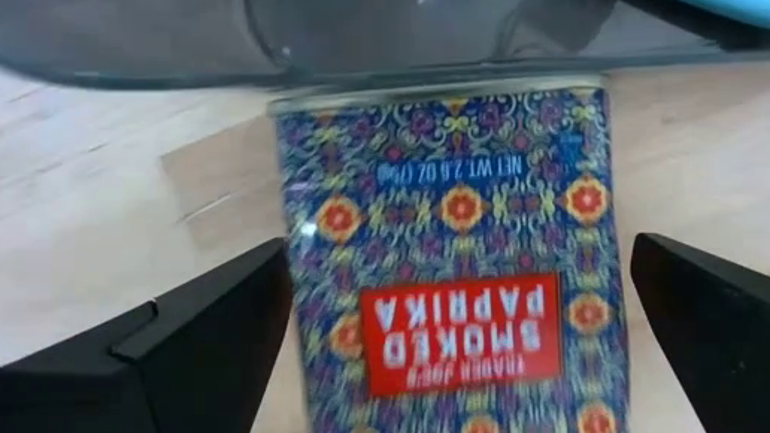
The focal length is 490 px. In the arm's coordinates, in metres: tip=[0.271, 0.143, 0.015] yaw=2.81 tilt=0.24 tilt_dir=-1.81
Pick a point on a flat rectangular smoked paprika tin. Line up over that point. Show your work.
Flat rectangular smoked paprika tin: at (455, 288)
Spot straight below the gripper: (477, 261)
Gap right in the image ≈ -0.005 m
Gap up in the image ≈ -0.002 m
Image right, in the arm's axes = (cos(yaw), sin(yaw)) = (cos(2.81), sin(2.81)) = (-0.946, 0.326)
Image up, in the arm's axes = (-sin(yaw), cos(yaw)) = (-0.326, -0.946)
Move = gap right * image right + gap up * image up = -0.005 * (-0.946, 0.326) + (-0.002) * (-0.326, -0.946) = (0.005, 0.000) m
New position = tip + move = (0.271, 0.143) + (0.005, 0.000) = (0.276, 0.143) m
Length of the move = sqrt(0.005^2 + 0.000^2) = 0.005 m
Lined up before moving (within 0.02 m)? 0.005 < 0.02, so yes
